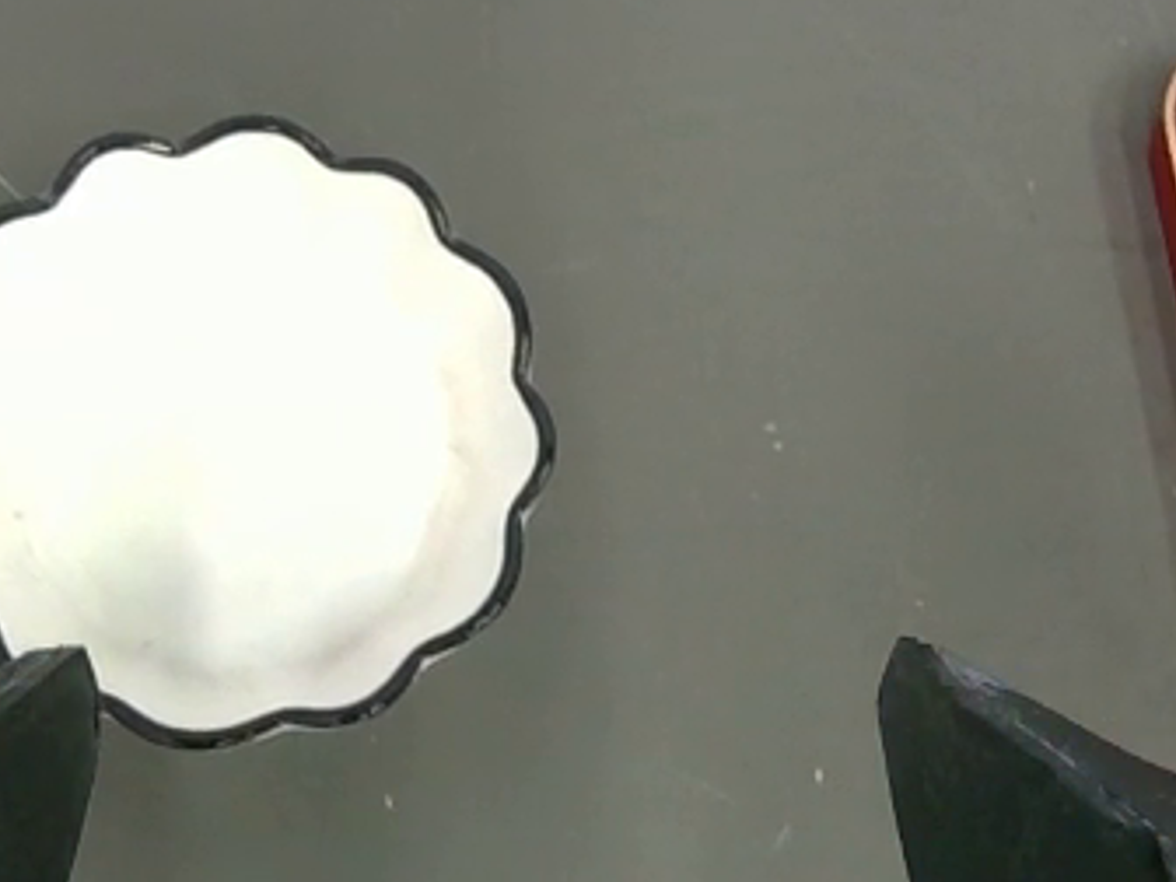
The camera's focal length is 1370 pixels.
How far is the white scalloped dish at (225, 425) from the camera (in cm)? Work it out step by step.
Physical size: about 13.4 cm
Edge pixels: (181, 147), (263, 733)
Apparent size = sqrt((263 - 181)^2 + (733 - 147)^2) = 592 px
Distance = focal length * physical size / apparent size = 1370 * 13.4 / 592 = 31.0 cm
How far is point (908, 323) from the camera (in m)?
0.366
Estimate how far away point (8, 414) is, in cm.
30.5
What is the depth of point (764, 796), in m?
0.332
